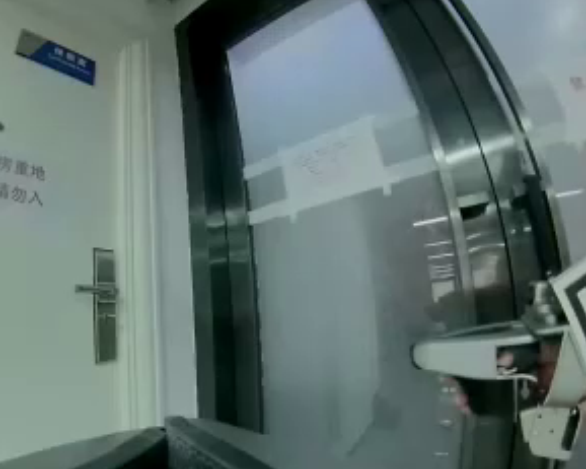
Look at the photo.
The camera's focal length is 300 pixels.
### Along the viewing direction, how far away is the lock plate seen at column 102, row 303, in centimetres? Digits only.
71.5

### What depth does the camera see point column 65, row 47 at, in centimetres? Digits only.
79.7

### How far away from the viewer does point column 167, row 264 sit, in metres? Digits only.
0.965

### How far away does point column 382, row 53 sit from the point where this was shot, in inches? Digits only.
43.7

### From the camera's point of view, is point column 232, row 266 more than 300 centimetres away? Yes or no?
No.

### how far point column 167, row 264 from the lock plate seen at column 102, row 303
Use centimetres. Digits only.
28.5

